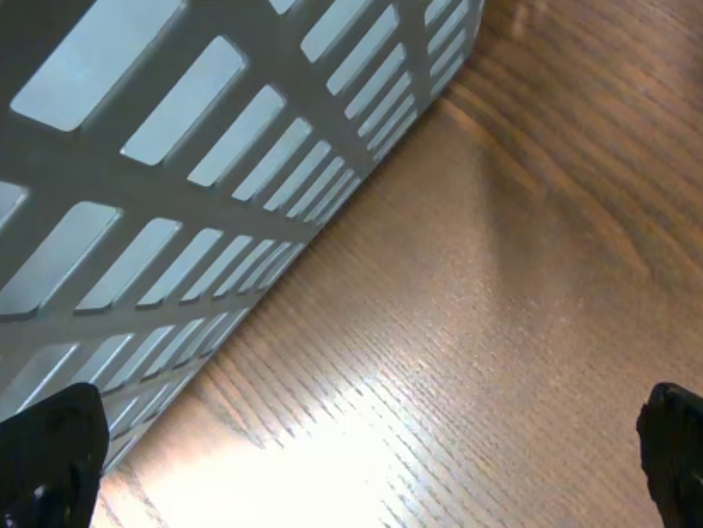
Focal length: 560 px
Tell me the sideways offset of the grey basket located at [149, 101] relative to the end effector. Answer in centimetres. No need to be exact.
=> Probably 3 cm to the left.
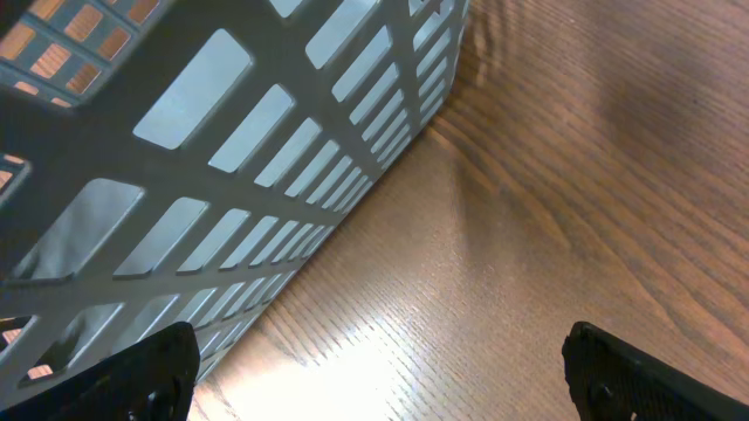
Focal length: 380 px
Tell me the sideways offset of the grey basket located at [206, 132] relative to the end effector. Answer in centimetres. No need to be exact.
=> Probably 4 cm to the left.
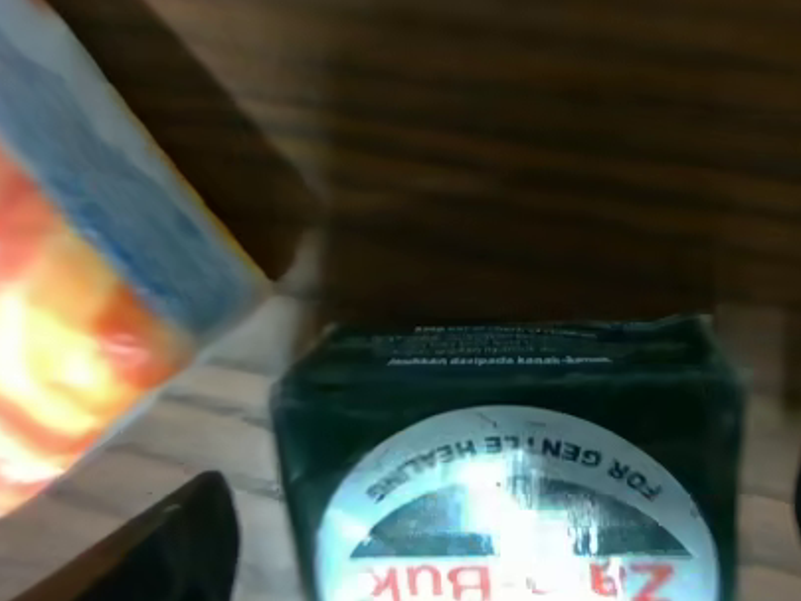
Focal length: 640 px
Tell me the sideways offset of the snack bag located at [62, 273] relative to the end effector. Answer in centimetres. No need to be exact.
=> Probably 5 cm to the left.
